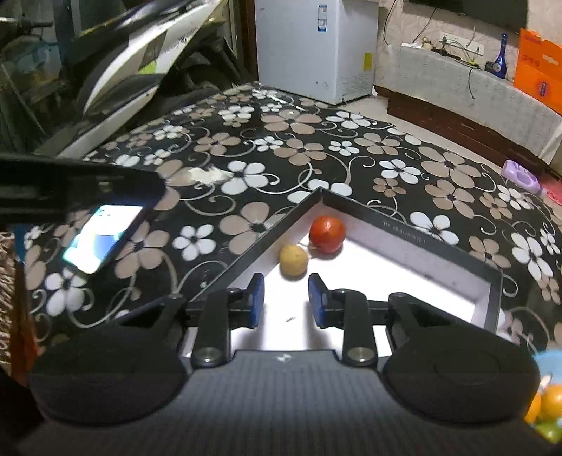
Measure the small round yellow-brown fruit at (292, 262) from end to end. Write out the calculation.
Actual span ≈ 2.4 cm
Edge pixels: (291, 276), (295, 245)
Span in the image = √((295 - 291)² + (276 - 245)²) = 31 px
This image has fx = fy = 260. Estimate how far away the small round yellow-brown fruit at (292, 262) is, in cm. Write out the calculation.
Depth = focal length · actual span / span in the image = 260 · 2.4 / 31 = 20.1 cm
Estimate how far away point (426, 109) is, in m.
1.41
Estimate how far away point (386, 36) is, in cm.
160.6
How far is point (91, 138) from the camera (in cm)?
75.0
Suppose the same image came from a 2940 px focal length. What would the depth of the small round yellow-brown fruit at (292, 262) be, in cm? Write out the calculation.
Depth = focal length · actual span / span in the image = 2940 · 2.4 / 31 = 227.6 cm
